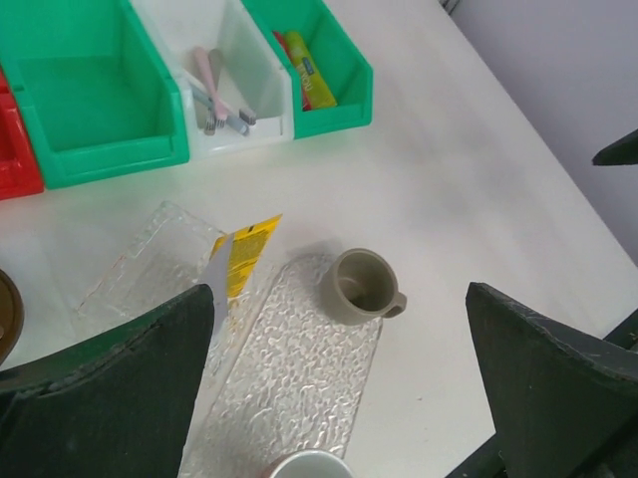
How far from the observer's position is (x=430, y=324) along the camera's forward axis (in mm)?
465

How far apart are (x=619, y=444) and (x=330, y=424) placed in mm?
336

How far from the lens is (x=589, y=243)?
658 mm

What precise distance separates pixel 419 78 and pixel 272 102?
32.8cm

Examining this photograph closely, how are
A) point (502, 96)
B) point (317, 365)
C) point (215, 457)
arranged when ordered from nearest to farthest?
point (215, 457) → point (317, 365) → point (502, 96)

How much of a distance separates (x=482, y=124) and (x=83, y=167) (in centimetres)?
59.4

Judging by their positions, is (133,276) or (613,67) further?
(613,67)

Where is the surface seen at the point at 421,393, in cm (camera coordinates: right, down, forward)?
(10.2, 15.5, 42.0)

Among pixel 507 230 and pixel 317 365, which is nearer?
pixel 317 365

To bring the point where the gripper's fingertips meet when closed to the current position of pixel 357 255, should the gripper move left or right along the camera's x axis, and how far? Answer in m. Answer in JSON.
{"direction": "right", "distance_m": 0.029}

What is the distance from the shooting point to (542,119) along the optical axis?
0.80 meters

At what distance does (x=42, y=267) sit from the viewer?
1.154 feet

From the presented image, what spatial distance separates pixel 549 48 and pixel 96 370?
35.38 inches

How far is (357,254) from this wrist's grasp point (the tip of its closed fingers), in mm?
257

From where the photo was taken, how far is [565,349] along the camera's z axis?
0.08 meters

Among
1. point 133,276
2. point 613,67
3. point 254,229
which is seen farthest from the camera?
point 613,67

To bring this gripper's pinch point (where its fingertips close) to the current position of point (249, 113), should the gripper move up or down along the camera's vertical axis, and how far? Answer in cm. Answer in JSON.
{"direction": "up", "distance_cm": 13.9}

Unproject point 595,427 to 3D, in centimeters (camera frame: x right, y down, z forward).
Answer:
(4.8, 3.3, 7.1)

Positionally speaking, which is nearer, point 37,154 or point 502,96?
point 37,154

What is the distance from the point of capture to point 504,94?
0.78 metres

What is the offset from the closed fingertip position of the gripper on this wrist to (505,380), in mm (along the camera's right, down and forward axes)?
(42, 20, -38)

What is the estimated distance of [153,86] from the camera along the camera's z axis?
41.0 cm

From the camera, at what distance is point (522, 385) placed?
10.0 cm

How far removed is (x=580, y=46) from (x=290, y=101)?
57.8cm

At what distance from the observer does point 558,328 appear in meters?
0.10

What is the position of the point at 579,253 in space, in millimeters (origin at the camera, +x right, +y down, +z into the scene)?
(402, 22, 633)

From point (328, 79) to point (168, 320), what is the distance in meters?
0.52
